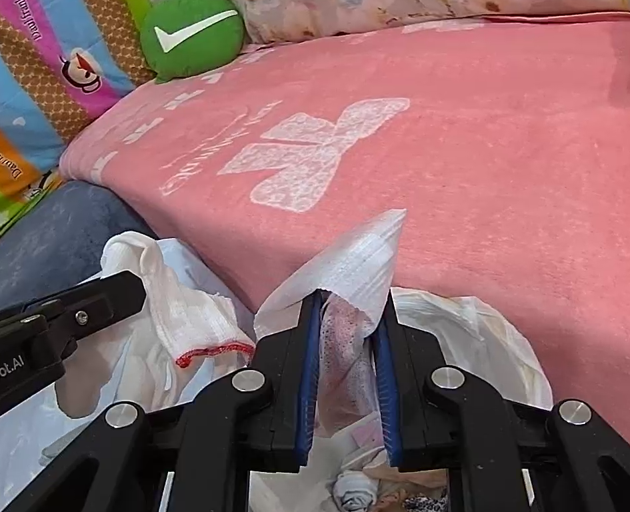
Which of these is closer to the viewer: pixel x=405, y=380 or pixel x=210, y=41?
pixel x=405, y=380
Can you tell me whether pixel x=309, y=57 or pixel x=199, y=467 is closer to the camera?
pixel x=199, y=467
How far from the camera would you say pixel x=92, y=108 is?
about 109.7 centimetres
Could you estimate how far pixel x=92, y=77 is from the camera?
about 105.7 centimetres
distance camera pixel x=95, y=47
about 103.5 centimetres
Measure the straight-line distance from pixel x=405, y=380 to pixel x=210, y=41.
about 131.7 centimetres
